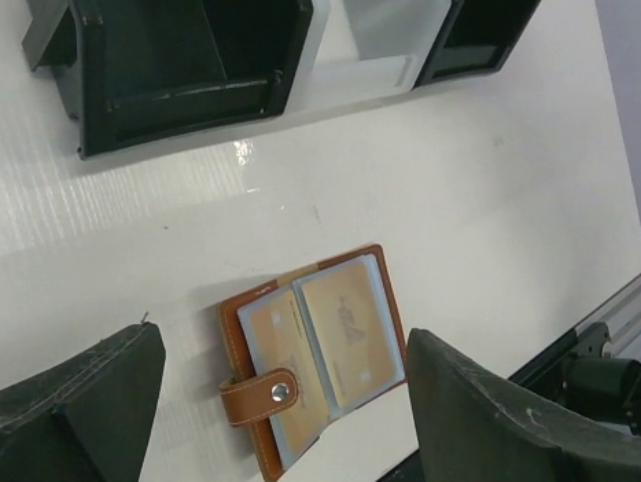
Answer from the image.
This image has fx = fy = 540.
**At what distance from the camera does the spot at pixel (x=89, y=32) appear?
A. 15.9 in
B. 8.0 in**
B.

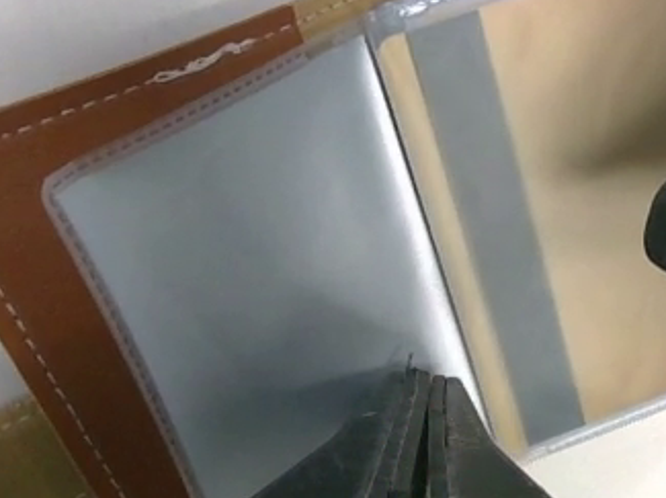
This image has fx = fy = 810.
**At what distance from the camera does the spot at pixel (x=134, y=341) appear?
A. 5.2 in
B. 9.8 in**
A.

